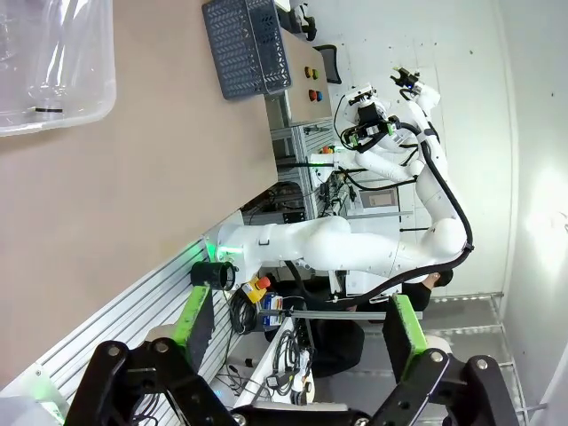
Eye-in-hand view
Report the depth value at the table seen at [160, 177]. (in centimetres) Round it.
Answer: 59 centimeters.
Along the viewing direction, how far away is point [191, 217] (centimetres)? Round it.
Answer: 68 centimeters.
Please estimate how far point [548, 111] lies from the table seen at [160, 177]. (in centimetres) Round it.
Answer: 344 centimeters.
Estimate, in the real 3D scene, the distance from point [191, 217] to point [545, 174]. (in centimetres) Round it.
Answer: 339 centimeters.
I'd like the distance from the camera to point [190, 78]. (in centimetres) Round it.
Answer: 68 centimeters.
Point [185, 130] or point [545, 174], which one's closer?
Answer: Point [185, 130].
